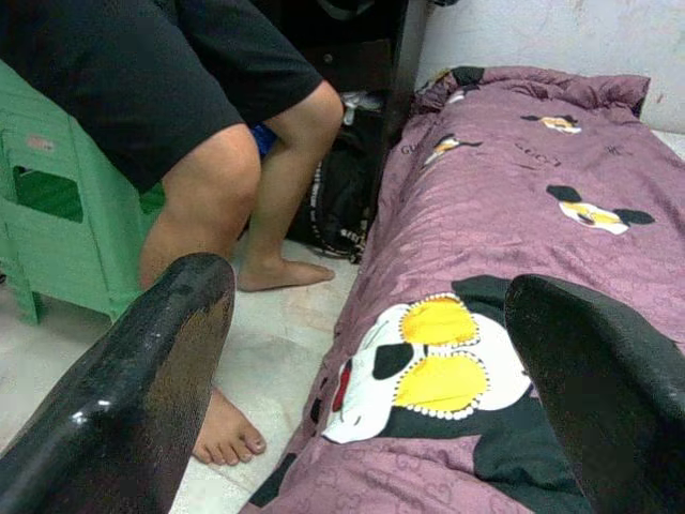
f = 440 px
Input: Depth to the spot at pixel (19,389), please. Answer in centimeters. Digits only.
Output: 78.4
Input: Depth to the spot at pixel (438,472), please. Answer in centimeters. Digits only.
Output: 24.9
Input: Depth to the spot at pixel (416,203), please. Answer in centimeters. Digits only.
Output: 63.6
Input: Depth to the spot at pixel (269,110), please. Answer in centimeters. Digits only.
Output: 79.0
